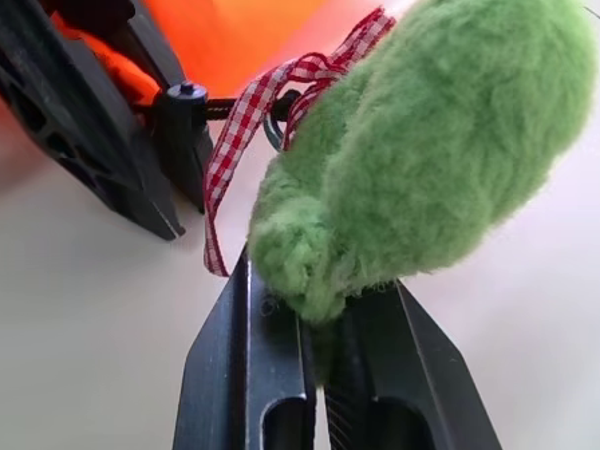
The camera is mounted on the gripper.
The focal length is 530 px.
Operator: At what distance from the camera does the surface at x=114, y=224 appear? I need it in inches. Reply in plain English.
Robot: About 5.4 in from the camera.
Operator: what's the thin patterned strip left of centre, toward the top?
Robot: It's a red and white gingham ribbon.
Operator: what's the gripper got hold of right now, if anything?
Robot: a fuzzy green plush item
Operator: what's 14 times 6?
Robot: 14 times 6 is 84.
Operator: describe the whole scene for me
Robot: Dark gripper jaws at the bottom are pinching a fuzzy green item over a pale surface. A red and white checked ribbon and a small metal ring are next to it. Black plastic parts and something bright orange are at the upper left.
